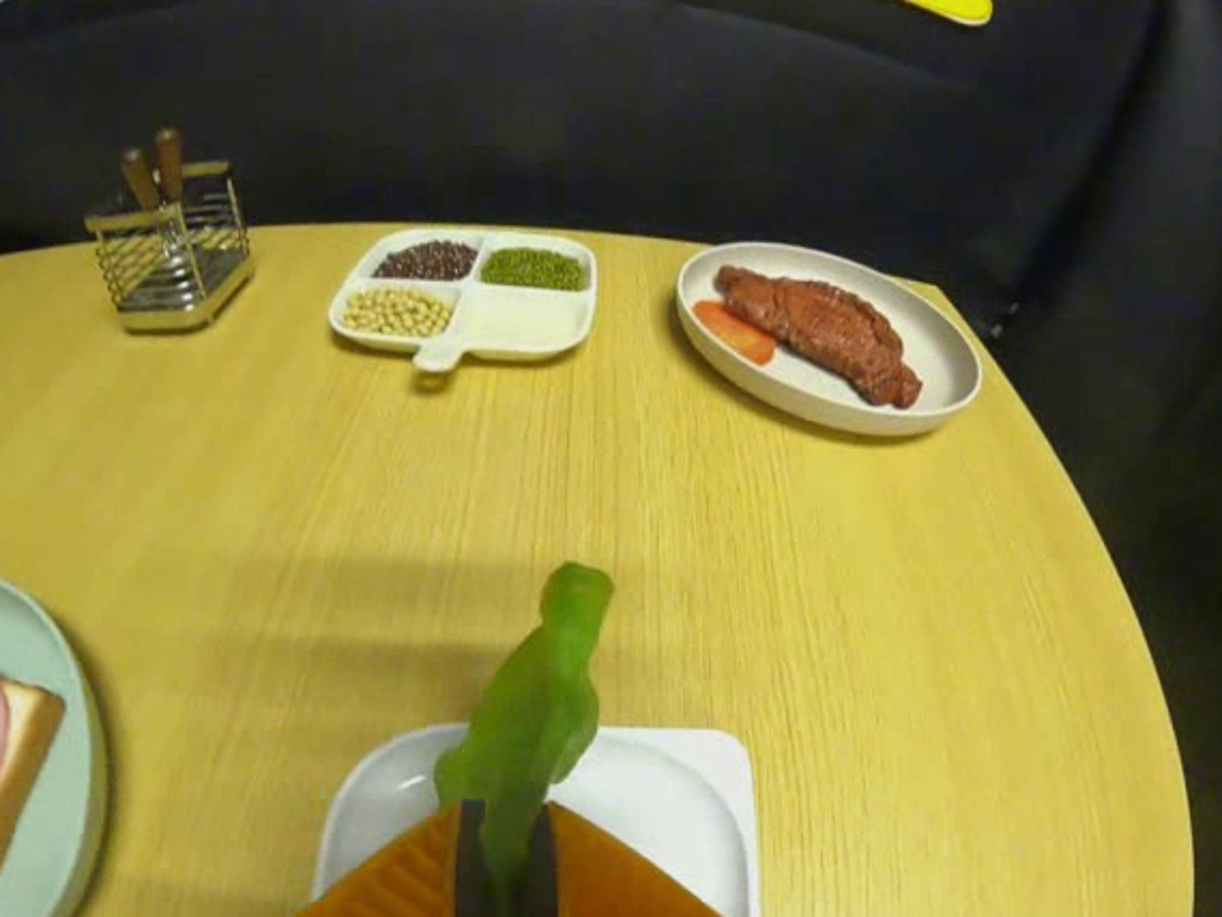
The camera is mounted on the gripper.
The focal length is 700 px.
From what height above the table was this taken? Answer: It's 24.3 cm up.
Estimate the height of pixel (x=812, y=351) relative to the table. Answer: It's 2.1 cm up.
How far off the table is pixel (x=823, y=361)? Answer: Its height is 1.7 cm.
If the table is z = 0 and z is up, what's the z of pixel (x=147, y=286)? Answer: It's 4.3 cm up.
